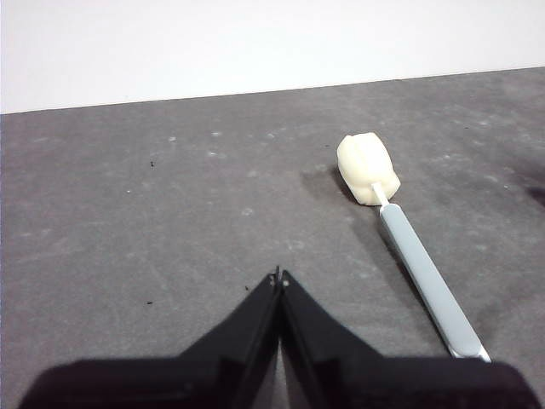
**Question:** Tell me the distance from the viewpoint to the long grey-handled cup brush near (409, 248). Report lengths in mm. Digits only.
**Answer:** 309

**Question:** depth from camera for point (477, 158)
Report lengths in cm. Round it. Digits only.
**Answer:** 50

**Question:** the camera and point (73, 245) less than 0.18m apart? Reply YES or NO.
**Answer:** NO

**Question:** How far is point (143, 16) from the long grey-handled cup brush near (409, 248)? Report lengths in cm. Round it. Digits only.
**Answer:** 58

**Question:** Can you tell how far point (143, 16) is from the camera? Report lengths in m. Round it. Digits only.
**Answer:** 0.64

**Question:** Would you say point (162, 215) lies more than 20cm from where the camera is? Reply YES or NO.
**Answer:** YES

